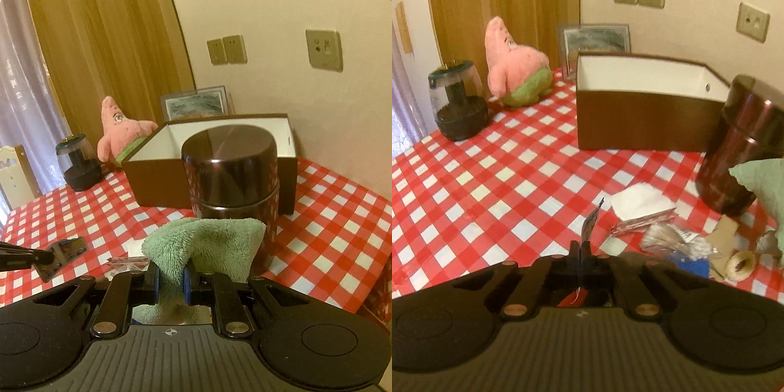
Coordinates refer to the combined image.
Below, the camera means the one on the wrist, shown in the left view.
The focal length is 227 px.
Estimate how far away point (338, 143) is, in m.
0.396
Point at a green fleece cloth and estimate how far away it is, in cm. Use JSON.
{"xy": [210, 244], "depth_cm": 12.7}
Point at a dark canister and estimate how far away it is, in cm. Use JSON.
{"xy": [230, 174], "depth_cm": 20.5}
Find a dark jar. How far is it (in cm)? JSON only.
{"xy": [77, 165], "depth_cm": 63.4}
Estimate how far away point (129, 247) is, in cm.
42.6
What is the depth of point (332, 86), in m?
0.335
